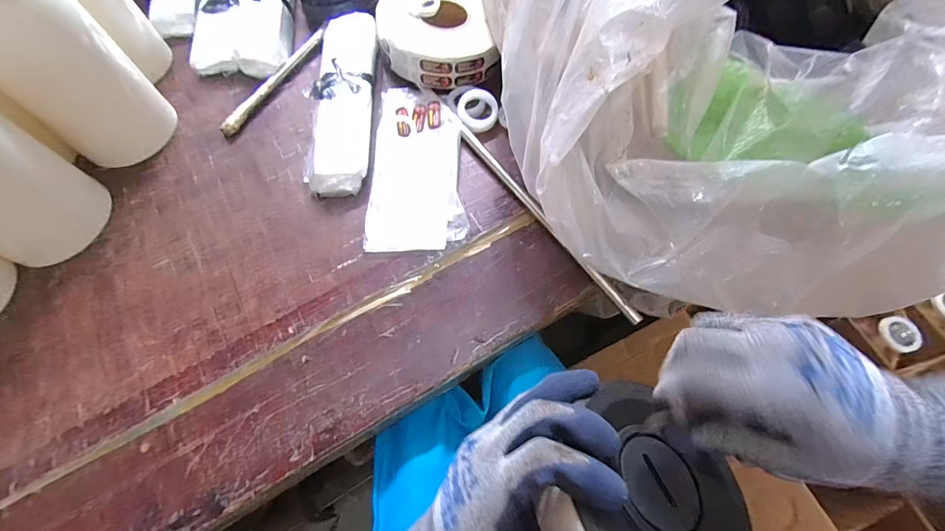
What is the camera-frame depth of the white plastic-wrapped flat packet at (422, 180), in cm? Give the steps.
Opposite edges: (408, 87), (408, 251)
True size parallel to the image plane ≈ 22.2 cm
Size in pixels = 251 − 87 = 164 px
Focal length ≈ 410 px
Distance = focal length × true size ÷ size in pixels = 410 × 22.2 ÷ 164 = 55.5 cm
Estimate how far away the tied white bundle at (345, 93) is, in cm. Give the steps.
Opposite edges: (350, 13), (334, 196)
True size parallel to the image plane ≈ 26.1 cm
Size in pixels = √((350 − 334)² + (196 − 13)²) = 184 px
Distance = focal length × true size ÷ size in pixels = 410 × 26.1 ÷ 184 = 58.2 cm
